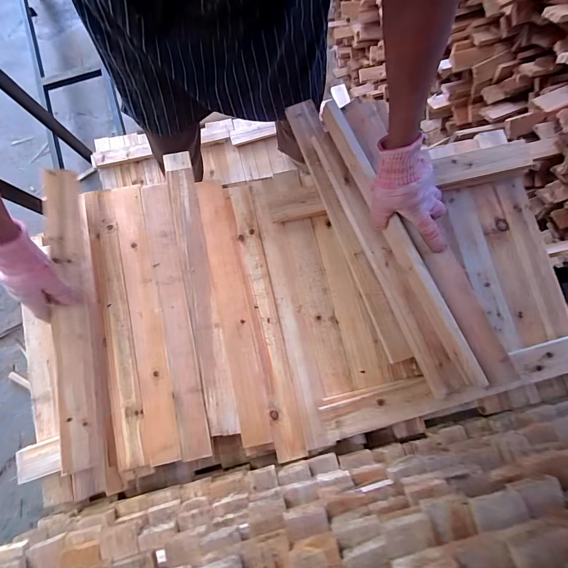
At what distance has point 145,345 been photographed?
55.0cm

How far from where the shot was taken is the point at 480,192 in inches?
24.99

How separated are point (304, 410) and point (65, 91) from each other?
216.5cm

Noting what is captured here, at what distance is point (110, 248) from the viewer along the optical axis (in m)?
0.561

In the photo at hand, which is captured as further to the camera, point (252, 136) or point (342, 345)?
point (252, 136)

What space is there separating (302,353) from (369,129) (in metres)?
0.393

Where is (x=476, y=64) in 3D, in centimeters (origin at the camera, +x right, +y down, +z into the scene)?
(58.7, -67.5, 98.2)

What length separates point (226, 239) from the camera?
590mm

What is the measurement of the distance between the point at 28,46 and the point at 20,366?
180.1cm

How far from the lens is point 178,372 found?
0.550 meters

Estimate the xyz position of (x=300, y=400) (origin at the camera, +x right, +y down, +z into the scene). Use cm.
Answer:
(2.7, 20.3, 56.6)

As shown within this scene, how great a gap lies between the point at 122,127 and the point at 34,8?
952 mm

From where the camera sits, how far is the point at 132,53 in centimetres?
49.5

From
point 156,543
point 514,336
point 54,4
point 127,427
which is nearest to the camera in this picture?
point 156,543

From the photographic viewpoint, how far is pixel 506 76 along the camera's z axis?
2.999ft

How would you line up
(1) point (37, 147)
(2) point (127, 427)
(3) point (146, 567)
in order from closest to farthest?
(3) point (146, 567), (2) point (127, 427), (1) point (37, 147)

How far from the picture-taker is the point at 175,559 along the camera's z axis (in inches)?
15.46

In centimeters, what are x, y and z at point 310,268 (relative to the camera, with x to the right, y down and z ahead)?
(4.9, -2.9, 59.9)

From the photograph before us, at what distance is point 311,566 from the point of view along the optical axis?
1.131 ft

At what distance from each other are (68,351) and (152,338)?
128 mm

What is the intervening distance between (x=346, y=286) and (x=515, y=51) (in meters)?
0.906

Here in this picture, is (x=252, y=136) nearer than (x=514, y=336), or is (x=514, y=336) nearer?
(x=514, y=336)

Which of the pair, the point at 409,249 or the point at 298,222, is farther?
the point at 298,222
